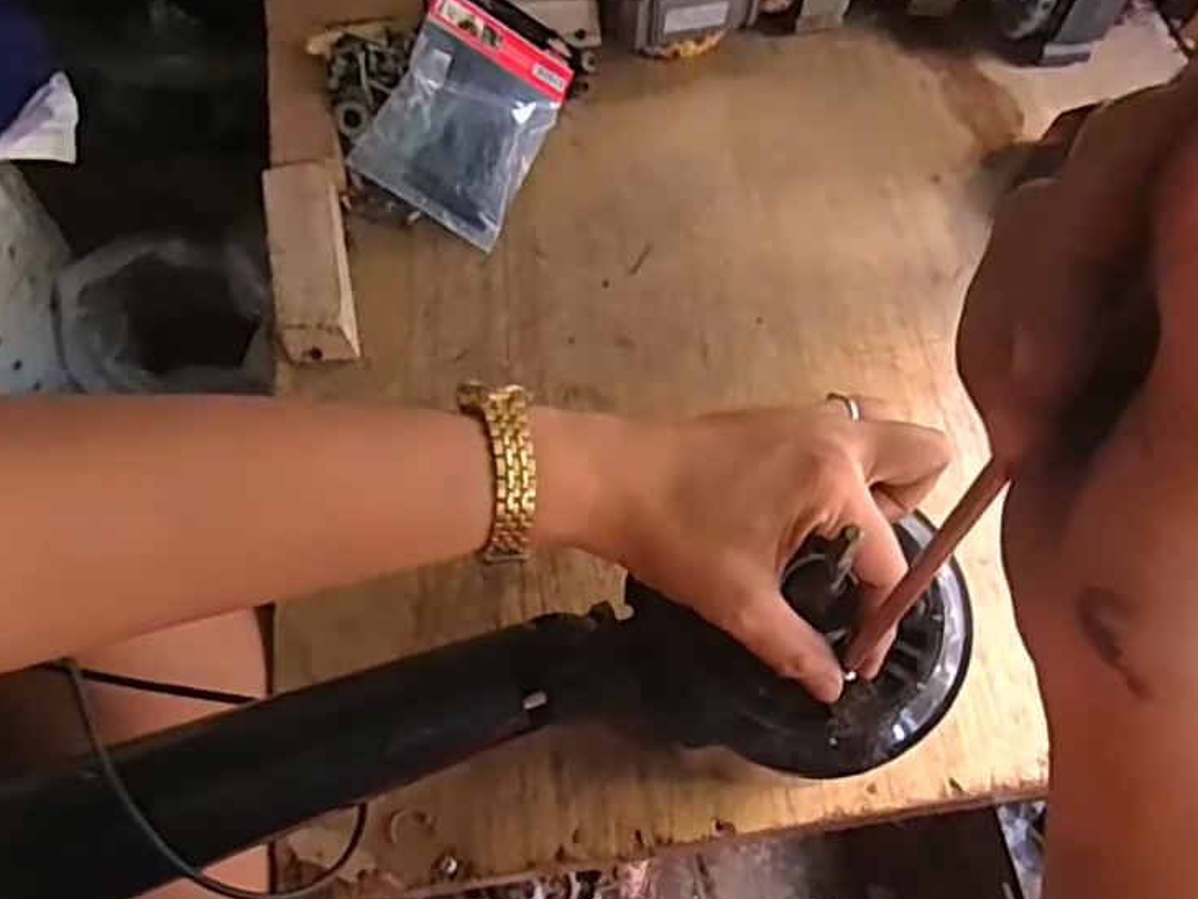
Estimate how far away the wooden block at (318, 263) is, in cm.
56.0
